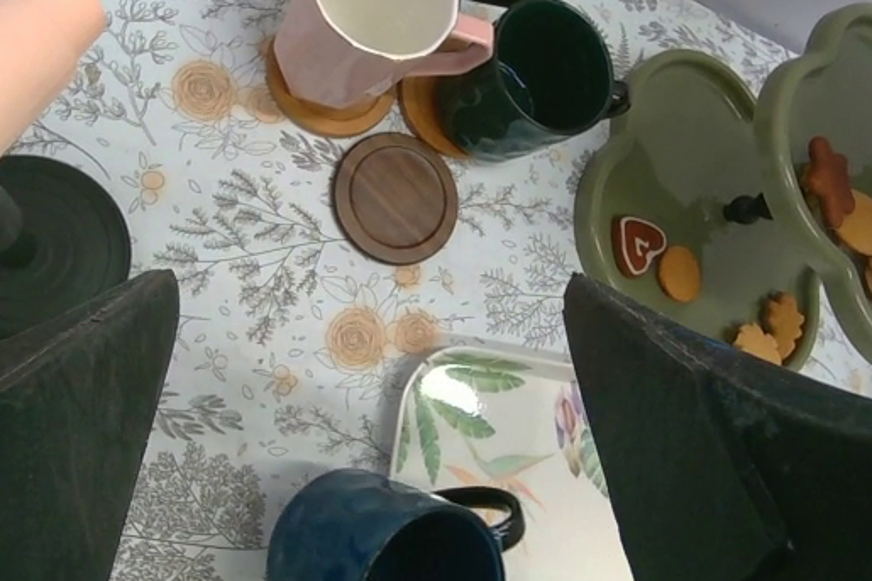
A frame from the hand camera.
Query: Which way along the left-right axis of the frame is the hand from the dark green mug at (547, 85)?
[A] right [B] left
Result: B
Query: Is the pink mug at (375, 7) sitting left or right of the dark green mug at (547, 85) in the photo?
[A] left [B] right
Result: A
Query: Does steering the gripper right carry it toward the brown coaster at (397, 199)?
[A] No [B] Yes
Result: B
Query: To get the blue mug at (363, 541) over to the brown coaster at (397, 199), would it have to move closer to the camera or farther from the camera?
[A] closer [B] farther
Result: B
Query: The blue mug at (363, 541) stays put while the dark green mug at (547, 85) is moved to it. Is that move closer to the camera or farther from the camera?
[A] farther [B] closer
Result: B
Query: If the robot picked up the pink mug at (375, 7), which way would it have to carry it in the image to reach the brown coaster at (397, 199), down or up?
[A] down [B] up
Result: A
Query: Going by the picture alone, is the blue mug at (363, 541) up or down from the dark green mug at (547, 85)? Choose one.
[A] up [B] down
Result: B
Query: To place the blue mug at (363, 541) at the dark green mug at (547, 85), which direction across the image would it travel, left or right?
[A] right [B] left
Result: A
